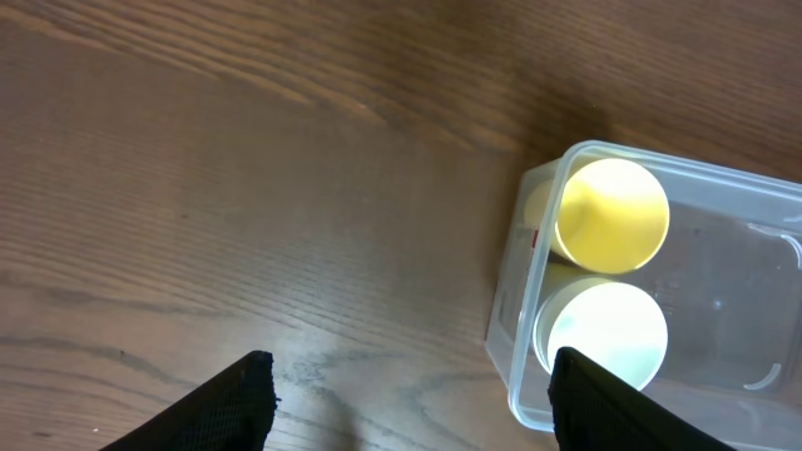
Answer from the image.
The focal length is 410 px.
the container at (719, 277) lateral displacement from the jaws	right 0.287m
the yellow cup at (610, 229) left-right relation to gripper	right
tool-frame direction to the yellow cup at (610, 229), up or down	down
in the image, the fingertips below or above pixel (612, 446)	above
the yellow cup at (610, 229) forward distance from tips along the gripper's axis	0.208m
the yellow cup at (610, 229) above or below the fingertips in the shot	above
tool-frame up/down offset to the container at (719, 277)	down 0.131m
